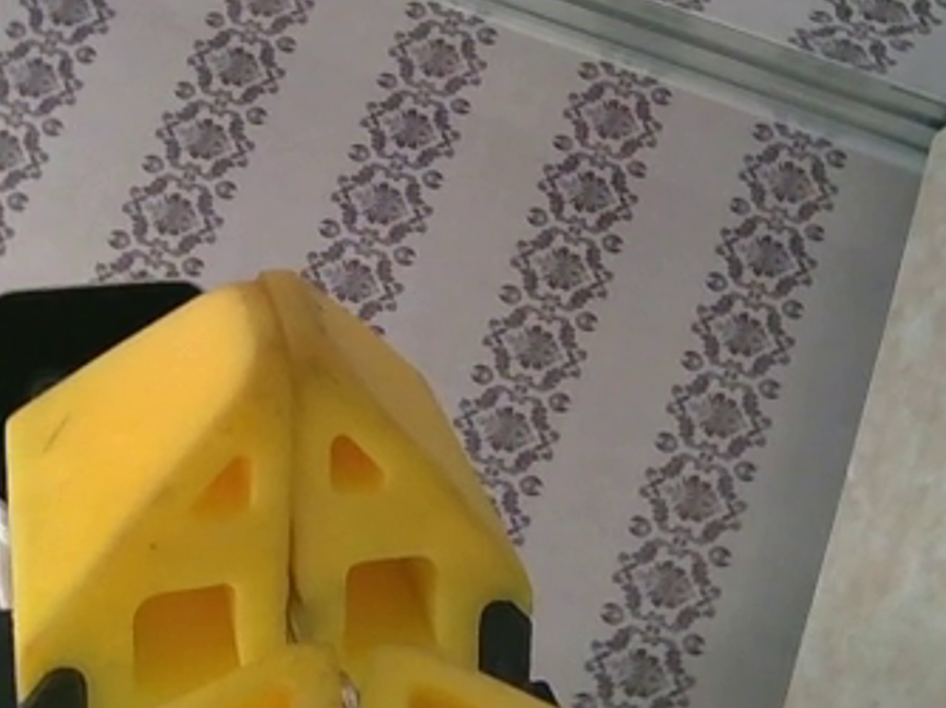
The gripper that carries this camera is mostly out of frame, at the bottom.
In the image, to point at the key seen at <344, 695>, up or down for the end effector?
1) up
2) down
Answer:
1)
